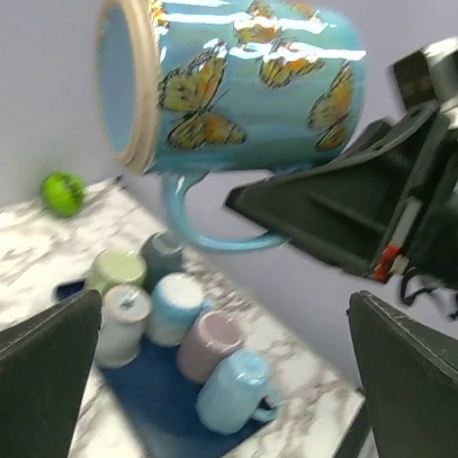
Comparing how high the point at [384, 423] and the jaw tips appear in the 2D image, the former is lower.
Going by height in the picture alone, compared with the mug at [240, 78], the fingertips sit lower.
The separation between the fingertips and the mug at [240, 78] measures 9 cm.
